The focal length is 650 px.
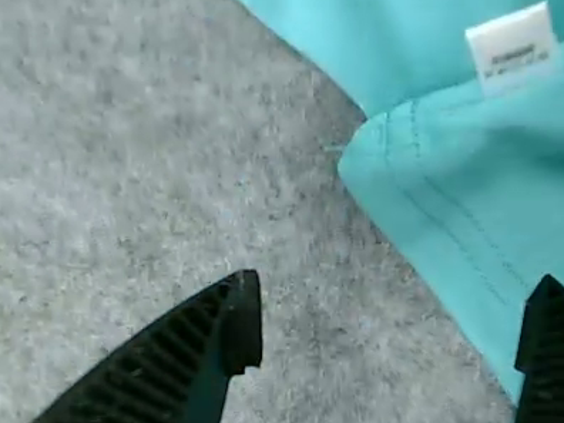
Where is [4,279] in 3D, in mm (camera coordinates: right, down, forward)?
(-69, 17, 164)

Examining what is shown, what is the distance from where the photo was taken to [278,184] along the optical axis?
6.15 inches

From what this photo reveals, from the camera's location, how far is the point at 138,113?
153mm

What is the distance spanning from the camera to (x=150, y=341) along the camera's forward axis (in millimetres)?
107

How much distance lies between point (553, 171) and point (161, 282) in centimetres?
9.6

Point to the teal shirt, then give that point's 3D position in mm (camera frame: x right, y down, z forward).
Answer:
[560,136], at (61, -17, 141)

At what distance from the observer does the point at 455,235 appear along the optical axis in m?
0.154

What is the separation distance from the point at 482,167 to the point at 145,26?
8.3 cm

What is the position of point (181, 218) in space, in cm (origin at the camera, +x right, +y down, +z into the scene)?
(-2.4, 0.2, 15.9)

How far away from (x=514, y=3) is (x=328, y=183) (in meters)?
0.058

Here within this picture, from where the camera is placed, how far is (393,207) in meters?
0.154

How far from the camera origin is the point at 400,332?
0.533ft

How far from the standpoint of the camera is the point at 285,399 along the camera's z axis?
0.168m

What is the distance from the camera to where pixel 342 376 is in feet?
0.545

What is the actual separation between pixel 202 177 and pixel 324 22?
0.046 metres
